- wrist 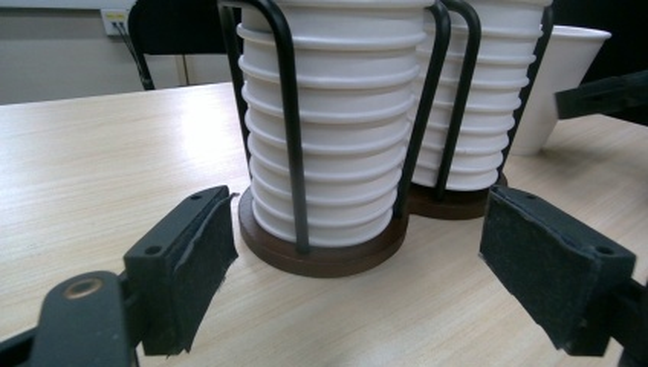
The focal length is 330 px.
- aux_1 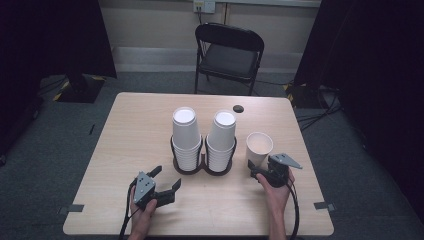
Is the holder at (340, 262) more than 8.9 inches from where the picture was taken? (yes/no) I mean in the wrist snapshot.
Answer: no
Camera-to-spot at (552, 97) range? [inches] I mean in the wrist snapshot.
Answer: 11.2 inches
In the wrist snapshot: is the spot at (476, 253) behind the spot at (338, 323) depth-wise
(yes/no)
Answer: yes
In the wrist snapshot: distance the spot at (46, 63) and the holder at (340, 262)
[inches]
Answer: 59.0 inches
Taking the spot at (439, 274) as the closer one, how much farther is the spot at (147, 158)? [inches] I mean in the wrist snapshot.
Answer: 3.9 inches
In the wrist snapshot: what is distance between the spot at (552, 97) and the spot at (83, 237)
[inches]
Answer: 14.5 inches
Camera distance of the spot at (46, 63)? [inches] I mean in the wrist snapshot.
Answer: 46.5 inches
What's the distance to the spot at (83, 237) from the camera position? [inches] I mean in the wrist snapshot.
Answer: 7.6 inches
